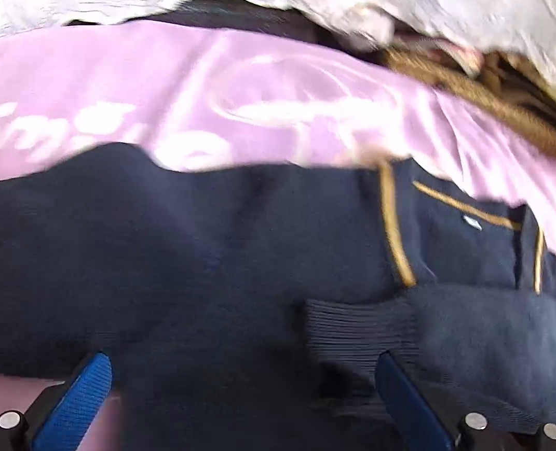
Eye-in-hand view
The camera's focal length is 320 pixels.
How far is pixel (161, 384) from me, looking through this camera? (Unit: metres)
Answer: approx. 0.106 metres
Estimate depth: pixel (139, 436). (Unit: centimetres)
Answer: approx. 9.2 centimetres
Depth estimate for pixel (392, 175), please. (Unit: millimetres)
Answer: approx. 200 millimetres
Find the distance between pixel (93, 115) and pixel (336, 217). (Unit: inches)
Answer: approx. 7.7 inches
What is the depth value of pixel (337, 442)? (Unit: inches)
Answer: approx. 4.1 inches
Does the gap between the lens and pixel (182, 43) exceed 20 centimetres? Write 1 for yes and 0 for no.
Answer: 1
